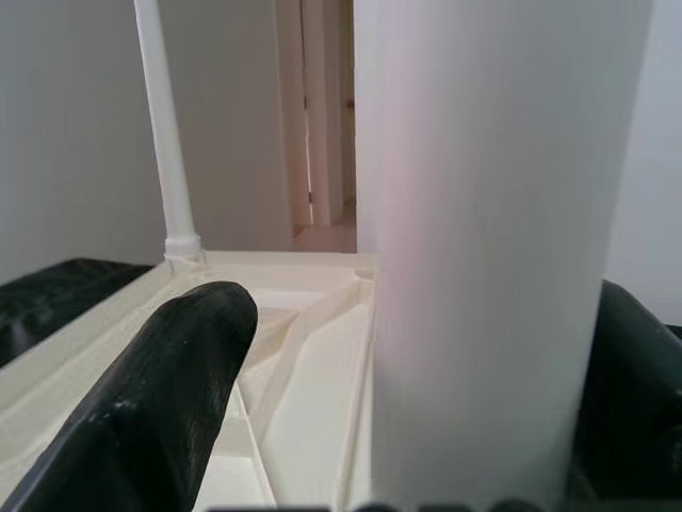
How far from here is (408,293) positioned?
0.208ft

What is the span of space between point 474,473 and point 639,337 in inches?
1.27

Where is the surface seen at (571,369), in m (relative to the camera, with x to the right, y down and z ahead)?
(0.034, 0.018, 0.063)

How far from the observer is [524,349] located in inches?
2.37

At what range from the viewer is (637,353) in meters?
0.061

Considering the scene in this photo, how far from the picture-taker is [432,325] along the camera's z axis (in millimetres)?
63

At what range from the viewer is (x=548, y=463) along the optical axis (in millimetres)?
67

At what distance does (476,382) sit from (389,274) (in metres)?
0.020

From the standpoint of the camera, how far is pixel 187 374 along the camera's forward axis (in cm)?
6.6

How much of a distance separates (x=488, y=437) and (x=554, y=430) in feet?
0.034

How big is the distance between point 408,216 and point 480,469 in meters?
0.042

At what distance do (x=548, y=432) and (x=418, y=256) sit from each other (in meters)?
0.034

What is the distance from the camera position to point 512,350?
60 mm

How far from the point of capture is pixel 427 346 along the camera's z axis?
64 millimetres

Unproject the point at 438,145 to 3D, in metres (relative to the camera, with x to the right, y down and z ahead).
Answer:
(0.013, -0.014, 0.057)

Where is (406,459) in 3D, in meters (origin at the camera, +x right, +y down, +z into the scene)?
(0.011, 0.035, 0.071)

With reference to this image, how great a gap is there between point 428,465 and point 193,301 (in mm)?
52

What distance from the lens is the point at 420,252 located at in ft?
0.201
